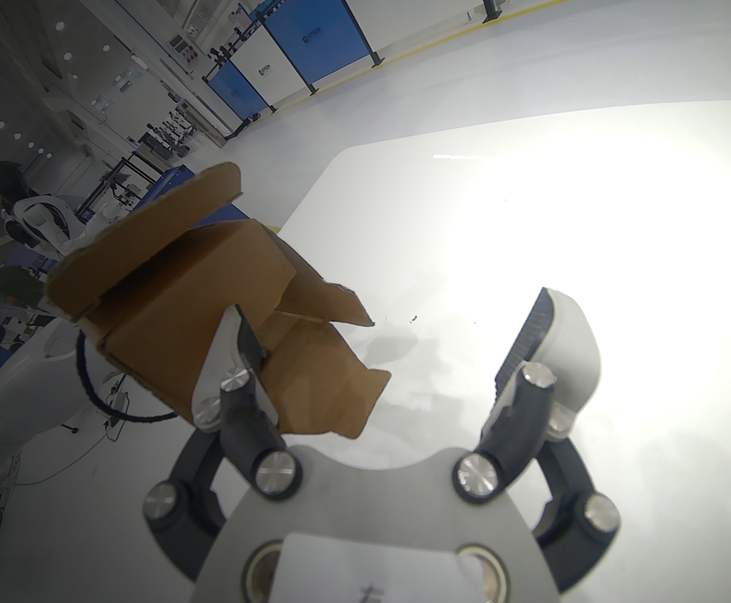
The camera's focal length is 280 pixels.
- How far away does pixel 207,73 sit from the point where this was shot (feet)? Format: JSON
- {"result_ft": 16.3}
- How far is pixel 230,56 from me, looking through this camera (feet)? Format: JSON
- {"result_ft": 13.9}
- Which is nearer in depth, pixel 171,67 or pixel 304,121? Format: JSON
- {"result": "pixel 304,121"}
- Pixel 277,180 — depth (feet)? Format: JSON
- {"result_ft": 9.9}
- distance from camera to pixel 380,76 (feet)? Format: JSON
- {"result_ft": 10.0}
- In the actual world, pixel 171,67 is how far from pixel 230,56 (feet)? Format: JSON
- {"result_ft": 4.2}
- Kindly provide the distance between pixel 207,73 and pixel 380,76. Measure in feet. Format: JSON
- {"result_ft": 13.8}
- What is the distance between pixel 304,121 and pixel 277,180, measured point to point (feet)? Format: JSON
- {"result_ft": 4.2}
